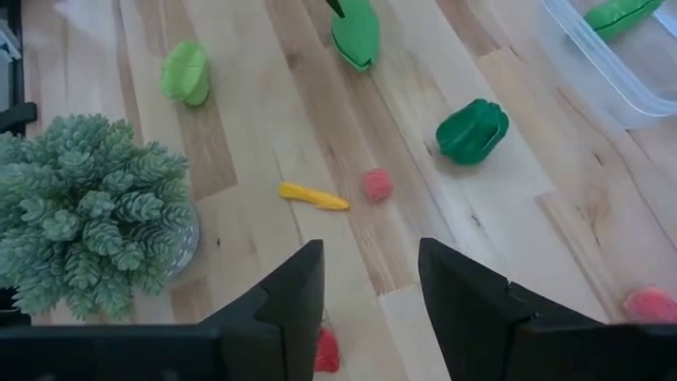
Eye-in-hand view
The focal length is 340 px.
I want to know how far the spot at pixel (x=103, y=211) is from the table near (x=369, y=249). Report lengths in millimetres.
199 mm
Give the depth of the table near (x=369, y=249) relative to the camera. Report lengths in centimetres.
30.0 cm
